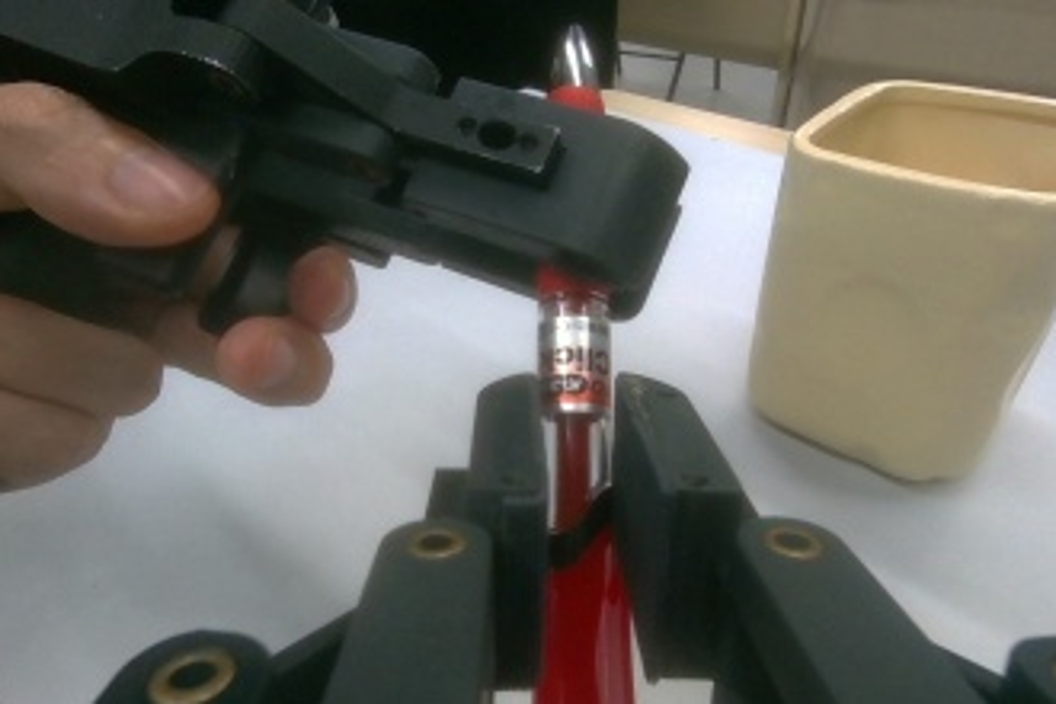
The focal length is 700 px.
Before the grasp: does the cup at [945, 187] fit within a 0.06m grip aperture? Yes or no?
No.

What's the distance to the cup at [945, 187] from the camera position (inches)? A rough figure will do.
7

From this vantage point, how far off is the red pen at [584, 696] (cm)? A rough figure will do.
9

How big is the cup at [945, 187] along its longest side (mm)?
132

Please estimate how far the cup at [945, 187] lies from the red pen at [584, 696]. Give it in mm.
170

